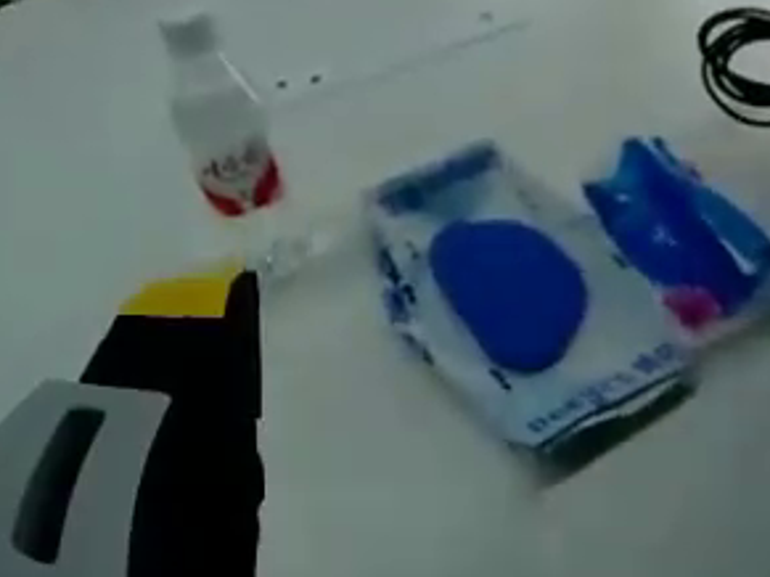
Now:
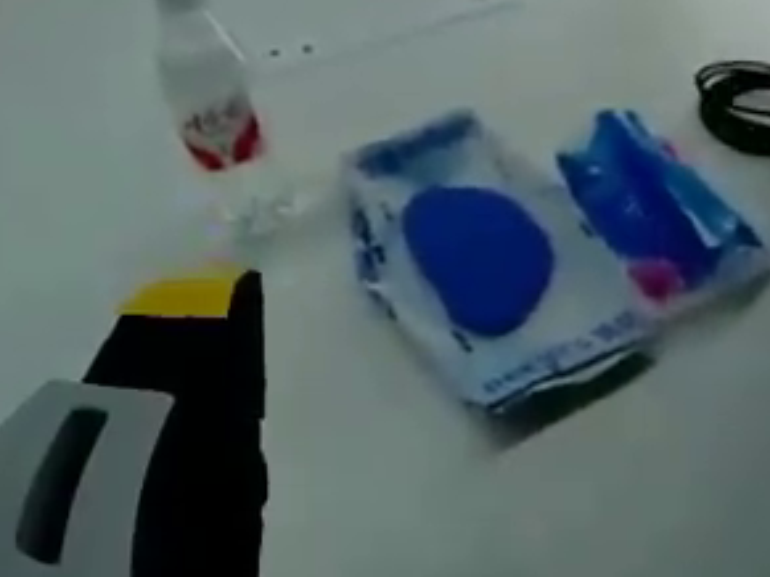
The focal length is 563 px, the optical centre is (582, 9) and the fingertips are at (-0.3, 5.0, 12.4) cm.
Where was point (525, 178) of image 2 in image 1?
[552, 209]
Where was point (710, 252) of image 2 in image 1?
[747, 279]
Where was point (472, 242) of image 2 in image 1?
[502, 277]
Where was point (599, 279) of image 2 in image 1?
[634, 310]
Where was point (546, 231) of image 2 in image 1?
[577, 263]
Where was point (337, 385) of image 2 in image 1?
[374, 429]
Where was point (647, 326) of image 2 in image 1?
[685, 355]
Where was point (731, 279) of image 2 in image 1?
[765, 302]
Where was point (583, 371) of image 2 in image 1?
[627, 405]
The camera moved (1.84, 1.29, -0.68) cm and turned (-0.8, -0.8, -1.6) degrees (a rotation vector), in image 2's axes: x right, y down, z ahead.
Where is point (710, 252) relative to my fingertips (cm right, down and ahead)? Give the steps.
Match in image 1: (747, 279)
Lens distortion: too large to triangulate
Depth by eye ~ 27.4 cm
Right of the camera ~ 6.8 cm
Down from the camera ~ 12.9 cm
From the fingertips = (right, down, depth) - fingertips = (6.8, 12.9, 27.4) - (-0.3, 5.0, 12.4) = (7.1, 7.9, 15.0) cm
Between the fingers? no
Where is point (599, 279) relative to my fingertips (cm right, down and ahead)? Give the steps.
Match in image 1: (634, 310)
Lens distortion: too large to triangulate
Depth by eye ~ 29.0 cm
Right of the camera ~ 0.9 cm
Down from the camera ~ 15.1 cm
From the fingertips = (right, down, depth) - fingertips = (0.9, 15.1, 29.0) - (-0.3, 5.0, 12.4) = (1.2, 10.1, 16.6) cm
Between the fingers? no
